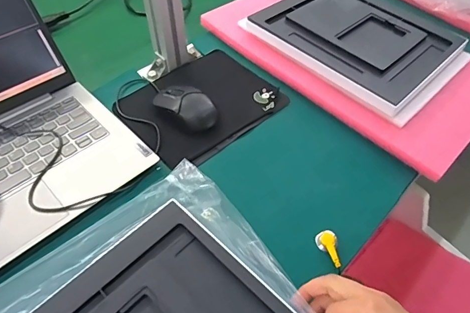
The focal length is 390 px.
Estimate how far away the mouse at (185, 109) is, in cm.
56.1
